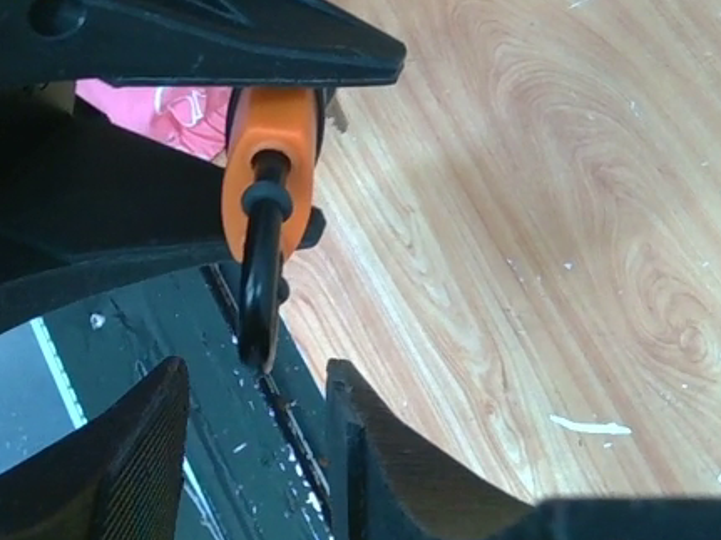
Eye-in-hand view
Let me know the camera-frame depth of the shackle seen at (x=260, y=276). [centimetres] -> I'd say 13.1 cm.
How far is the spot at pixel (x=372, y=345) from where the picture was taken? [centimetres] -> Somewhere near 37.1 cm.
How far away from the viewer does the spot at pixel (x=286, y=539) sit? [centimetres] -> Approximately 38.6 cm.
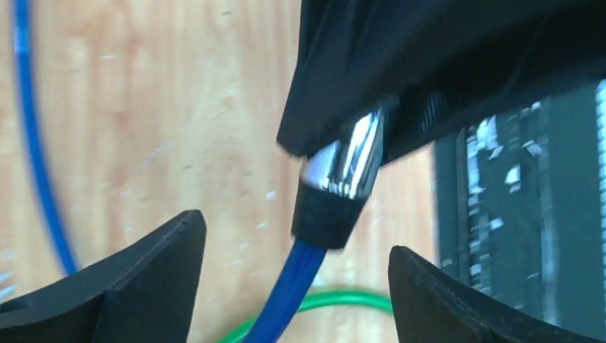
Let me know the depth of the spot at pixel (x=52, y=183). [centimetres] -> I'd say 35.0 cm.
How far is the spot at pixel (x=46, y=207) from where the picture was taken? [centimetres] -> Somewhere near 34.7 cm.
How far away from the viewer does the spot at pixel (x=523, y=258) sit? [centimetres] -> Approximately 37.3 cm.
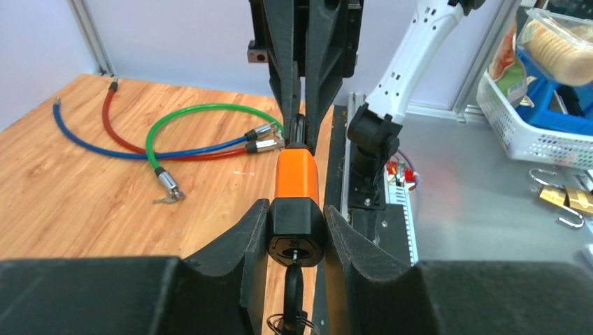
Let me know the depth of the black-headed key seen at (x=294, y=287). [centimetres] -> I'd say 10.7 cm.
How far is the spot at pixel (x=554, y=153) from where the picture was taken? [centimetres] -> Somewhere near 64.4 cm.
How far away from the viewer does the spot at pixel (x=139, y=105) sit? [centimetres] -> Approximately 74.5 cm.
